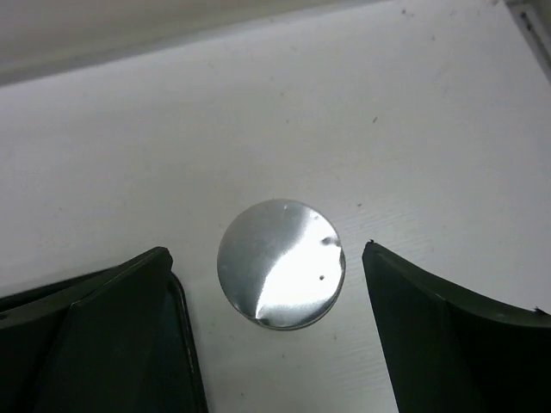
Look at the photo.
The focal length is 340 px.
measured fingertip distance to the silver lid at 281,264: 1.2 centimeters.
